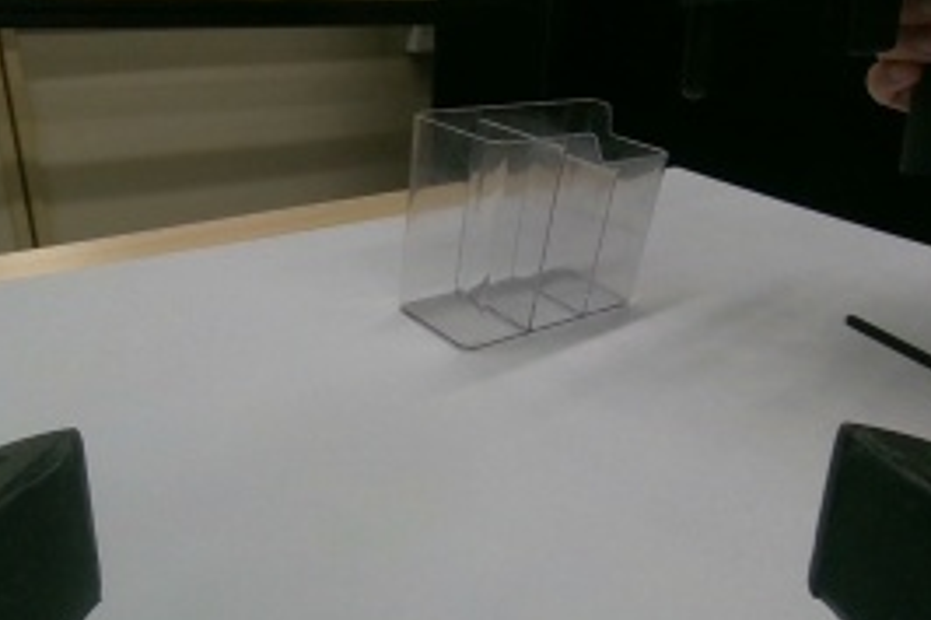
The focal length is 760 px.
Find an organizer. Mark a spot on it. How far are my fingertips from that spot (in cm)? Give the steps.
Where the fingertips would meet: at (443, 457), depth ~ 11.4 cm
Organizer: at (533, 225), depth ~ 35.2 cm
Forward = object depth - fingertip depth = 35.2 - 11.4 = 23.8 cm
Right of the fingertips ~ 6.2 cm
Down from the fingertips ~ -9.1 cm
Distance = sqrt(forward**2 + right**2 + down**2) = sqrt(23.8**2 + 6.2**2 + (-9.1)**2) = 26.2 cm
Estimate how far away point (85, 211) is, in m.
1.485
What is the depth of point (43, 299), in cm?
38.6
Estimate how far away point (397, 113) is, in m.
1.832
